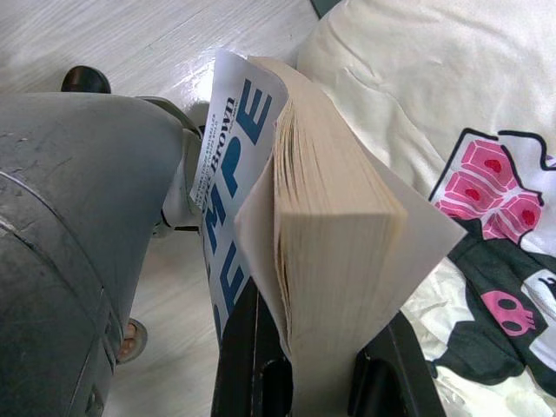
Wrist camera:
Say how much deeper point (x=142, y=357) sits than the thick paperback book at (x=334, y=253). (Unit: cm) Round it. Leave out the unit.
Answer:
64
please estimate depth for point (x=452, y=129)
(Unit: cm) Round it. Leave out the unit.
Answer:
25
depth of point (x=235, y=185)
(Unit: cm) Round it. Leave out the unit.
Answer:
15
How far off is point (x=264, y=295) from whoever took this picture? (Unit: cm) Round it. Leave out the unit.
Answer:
6
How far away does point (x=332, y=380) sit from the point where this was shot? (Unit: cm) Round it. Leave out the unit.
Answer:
7
